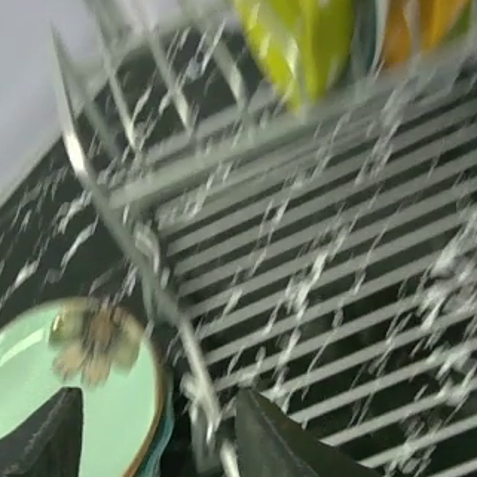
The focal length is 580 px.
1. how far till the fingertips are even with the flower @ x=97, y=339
Close to 23.3 cm.
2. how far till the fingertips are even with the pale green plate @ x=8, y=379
Close to 22.1 cm.
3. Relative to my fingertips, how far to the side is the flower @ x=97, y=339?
Best guess: 5.5 cm to the left.
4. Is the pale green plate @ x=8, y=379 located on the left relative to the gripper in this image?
yes
